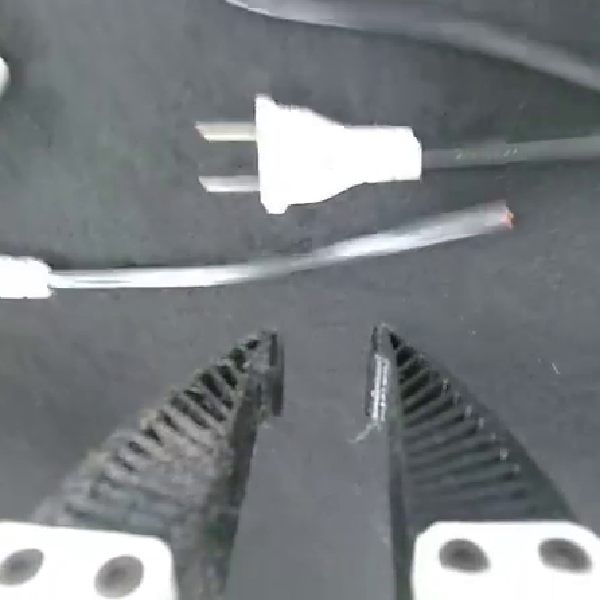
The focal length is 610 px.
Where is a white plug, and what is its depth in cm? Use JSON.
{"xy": [314, 156], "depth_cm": 14.9}
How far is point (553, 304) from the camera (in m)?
0.172
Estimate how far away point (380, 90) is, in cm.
14.9
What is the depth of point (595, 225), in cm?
16.1
